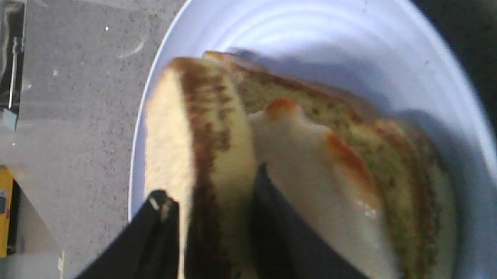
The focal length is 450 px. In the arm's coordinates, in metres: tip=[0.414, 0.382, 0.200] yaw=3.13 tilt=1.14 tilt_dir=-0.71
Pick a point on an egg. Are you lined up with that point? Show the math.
Egg: at (316, 173)
Going straight down, the gripper lands at: (318, 219)
Offset right in the picture ≈ 0.000 m
Offset up in the picture ≈ 0.014 m
Picture right, in the arm's axes = (cos(yaw), sin(yaw)) = (cos(3.13), sin(3.13)) = (-1.000, 0.012)
Picture up, in the arm's axes = (-sin(yaw), cos(yaw)) = (-0.012, -1.000)
Move = offset right × picture right + offset up × picture up = 0.000 × (-1.000, 0.012) + 0.014 × (-0.012, -1.000) = (0.000, -0.014) m
Target = tip + move = (0.414, 0.382) + (0.000, -0.014) = (0.414, 0.368) m
Distance to move = √(0.000² + (-0.014)²) = 0.014 m
Lined up (within 0.02 m)? 0.014 < 0.02, so yes
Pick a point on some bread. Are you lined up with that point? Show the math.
Bread: at (189, 128)
Going straight down, the gripper lands at: (318, 219)
Offset right in the picture ≈ 0.003 m
Offset up in the picture ≈ 0.024 m
Picture right, in the arm's axes = (cos(yaw), sin(yaw)) = (cos(3.13), sin(3.13)) = (-1.000, 0.012)
Picture up, in the arm's axes = (-sin(yaw), cos(yaw)) = (-0.012, -1.000)
Move = offset right × picture right + offset up × picture up = 0.003 × (-1.000, 0.012) + 0.024 × (-0.012, -1.000) = (-0.003, -0.024) m
Target = tip + move = (0.414, 0.382) + (-0.003, -0.024) = (0.411, 0.358) m
Distance to move = √((-0.003)² + (-0.024)²) = 0.024 m
Lined up (within 0.02 m)? 0.024 ≥ 0.02, so no
